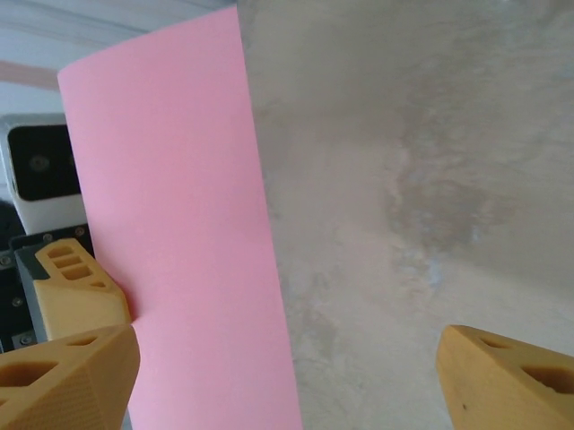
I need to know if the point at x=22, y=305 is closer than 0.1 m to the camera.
Nope.

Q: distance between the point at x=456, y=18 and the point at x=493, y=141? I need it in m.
0.092

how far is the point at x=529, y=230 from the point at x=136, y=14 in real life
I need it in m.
0.710

